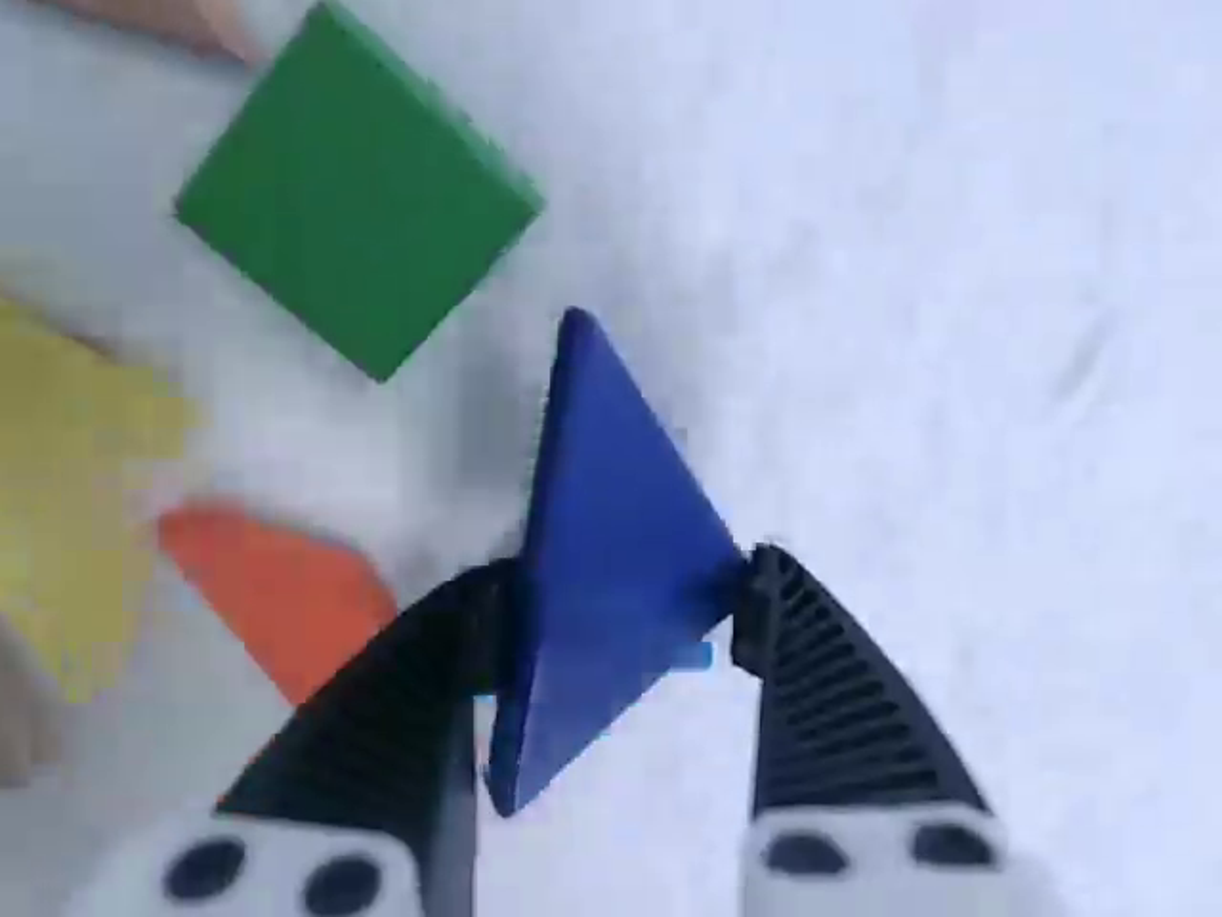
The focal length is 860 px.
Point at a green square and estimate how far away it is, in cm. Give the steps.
Position in the image: (350, 191)
Endpoints: (272, 295), (438, 95)
Span in the image = √((438 − 272)² + (295 − 95)²) = 260 px
Physical span ≈ 3.6 cm
Distance = focal length × physical span / span in the image = 860 × 3.6 / 260 = 11.9 cm
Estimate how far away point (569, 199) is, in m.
0.120
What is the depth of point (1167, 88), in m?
0.111
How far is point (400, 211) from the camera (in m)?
0.113
